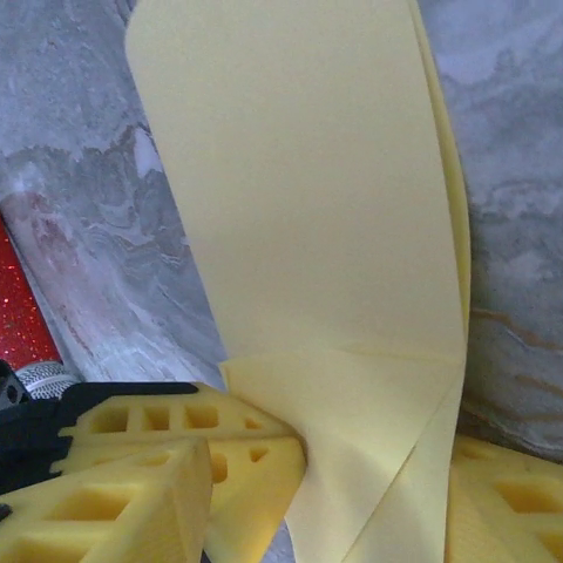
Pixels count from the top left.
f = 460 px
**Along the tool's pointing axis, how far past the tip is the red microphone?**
Still 22.9 cm.

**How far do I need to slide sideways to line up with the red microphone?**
Roughly 22.3 cm left for the red microphone.

